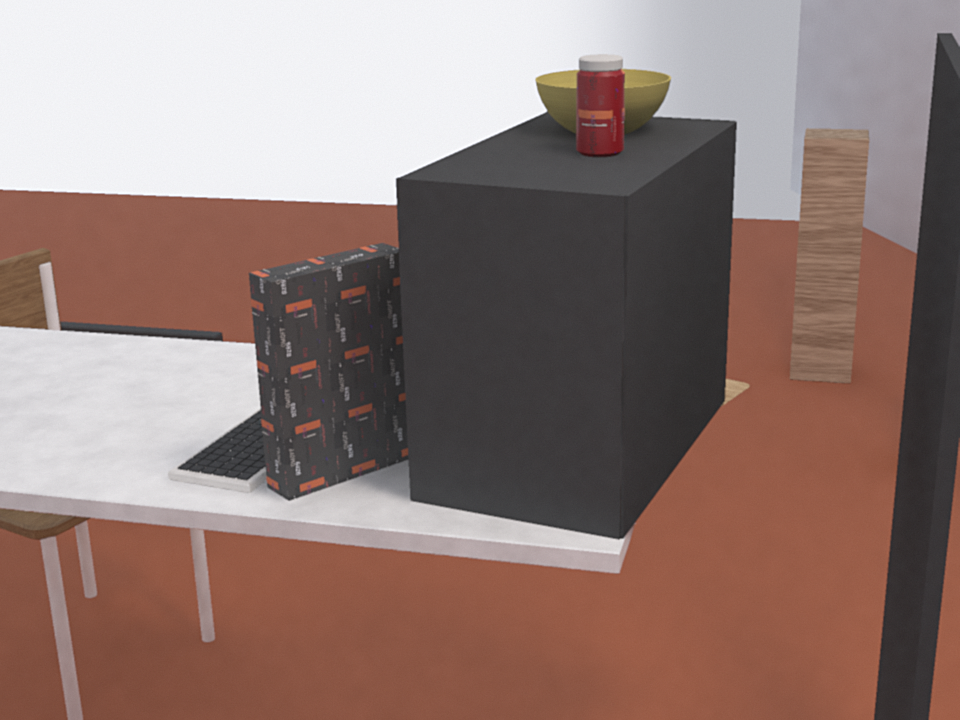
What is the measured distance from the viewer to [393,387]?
1.827 meters

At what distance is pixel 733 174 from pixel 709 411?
348 mm

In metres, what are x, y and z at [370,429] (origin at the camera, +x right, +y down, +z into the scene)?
(-0.149, 0.095, 1.820)

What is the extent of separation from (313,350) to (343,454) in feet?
0.531

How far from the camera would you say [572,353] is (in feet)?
5.193

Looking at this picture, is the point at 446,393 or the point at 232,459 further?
the point at 232,459

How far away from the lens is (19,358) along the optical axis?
2316 mm

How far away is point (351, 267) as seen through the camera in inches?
68.12

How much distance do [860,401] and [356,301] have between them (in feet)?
9.222

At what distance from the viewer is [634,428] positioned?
1.627m

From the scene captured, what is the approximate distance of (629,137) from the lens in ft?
5.950

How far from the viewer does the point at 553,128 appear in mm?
1889

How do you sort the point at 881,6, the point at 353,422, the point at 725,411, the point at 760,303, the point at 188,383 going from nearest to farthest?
1. the point at 353,422
2. the point at 188,383
3. the point at 725,411
4. the point at 760,303
5. the point at 881,6

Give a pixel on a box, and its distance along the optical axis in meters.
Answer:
(330, 368), 1.750 meters

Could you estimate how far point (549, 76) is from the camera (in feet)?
6.206

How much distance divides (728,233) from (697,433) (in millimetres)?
295

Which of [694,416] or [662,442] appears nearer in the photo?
[662,442]

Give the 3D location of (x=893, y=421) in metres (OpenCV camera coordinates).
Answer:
(1.254, 0.187, 4.045)
